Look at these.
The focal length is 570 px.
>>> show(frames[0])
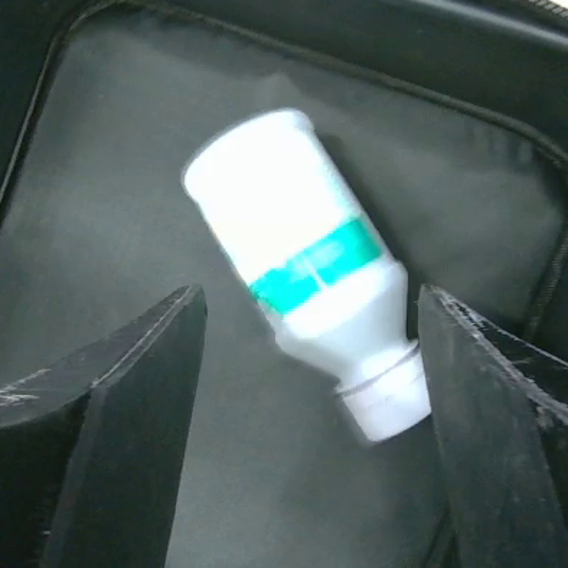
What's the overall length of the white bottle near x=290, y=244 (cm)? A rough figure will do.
10 centimetres
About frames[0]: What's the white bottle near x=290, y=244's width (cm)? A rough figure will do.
4 centimetres
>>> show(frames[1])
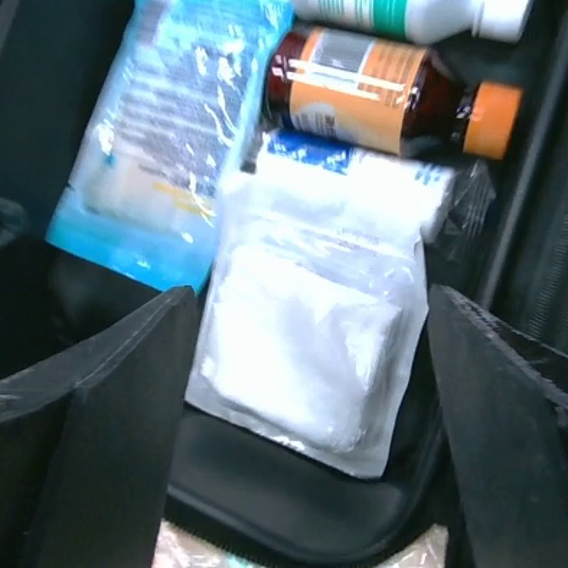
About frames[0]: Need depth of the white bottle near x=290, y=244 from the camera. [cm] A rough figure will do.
16 centimetres
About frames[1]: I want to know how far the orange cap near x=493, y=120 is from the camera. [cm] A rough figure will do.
22 centimetres
